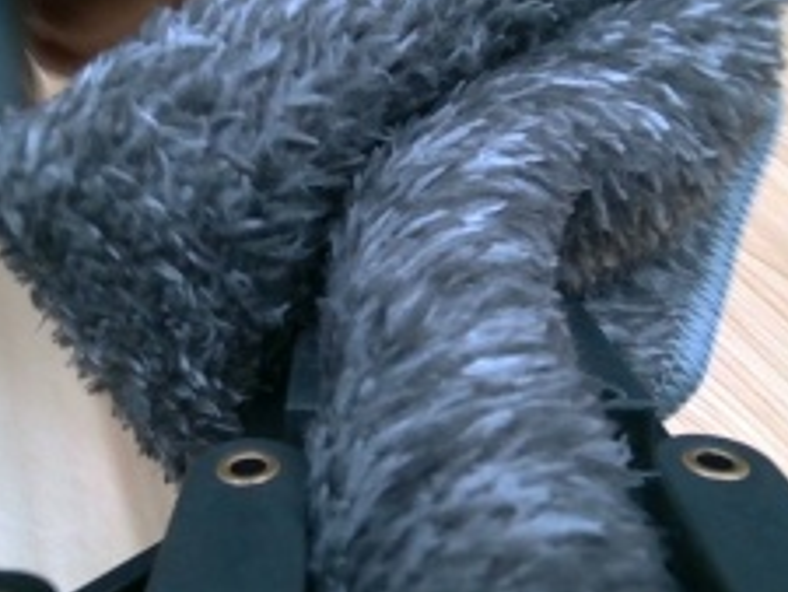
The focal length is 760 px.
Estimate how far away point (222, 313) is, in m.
0.092
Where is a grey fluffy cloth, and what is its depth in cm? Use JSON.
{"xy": [436, 134], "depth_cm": 8.8}
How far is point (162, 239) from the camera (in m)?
0.087
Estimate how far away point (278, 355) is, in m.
0.095
